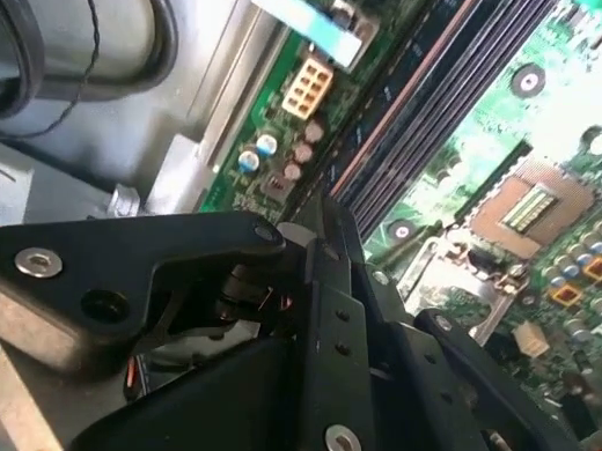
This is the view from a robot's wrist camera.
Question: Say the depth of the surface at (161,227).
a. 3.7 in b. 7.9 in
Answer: a

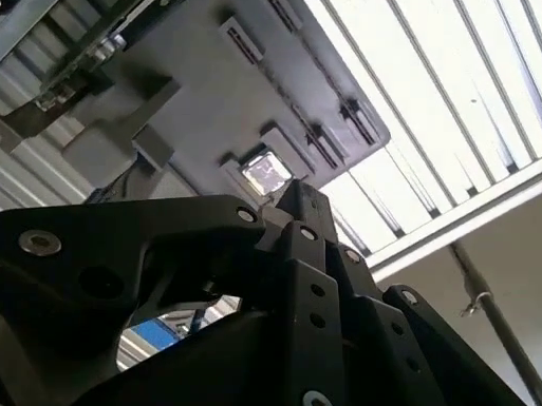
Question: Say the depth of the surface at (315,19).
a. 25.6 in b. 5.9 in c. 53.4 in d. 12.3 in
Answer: d

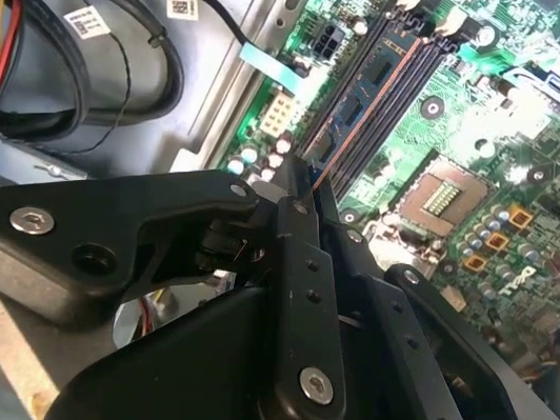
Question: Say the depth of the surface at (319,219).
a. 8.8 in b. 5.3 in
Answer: b

